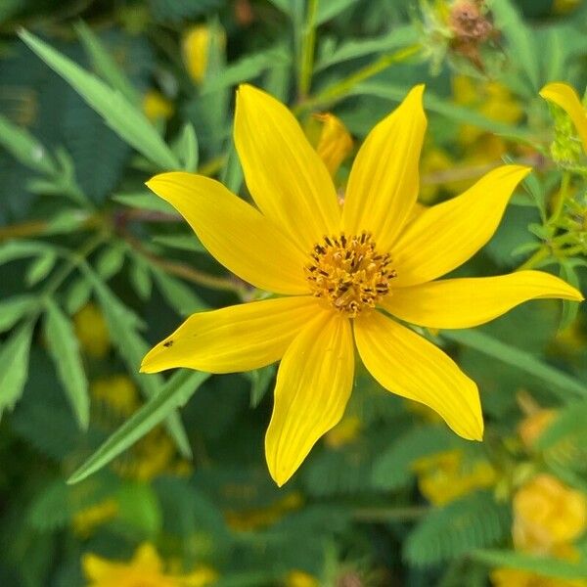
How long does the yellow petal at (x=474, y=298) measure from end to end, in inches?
around 0.9 in

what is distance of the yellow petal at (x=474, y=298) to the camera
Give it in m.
around 0.144 m

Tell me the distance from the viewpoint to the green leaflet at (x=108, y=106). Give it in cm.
around 16.0 cm

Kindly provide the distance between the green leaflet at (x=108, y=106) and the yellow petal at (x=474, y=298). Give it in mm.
around 53 mm

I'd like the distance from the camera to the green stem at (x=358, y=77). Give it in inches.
around 6.5 in

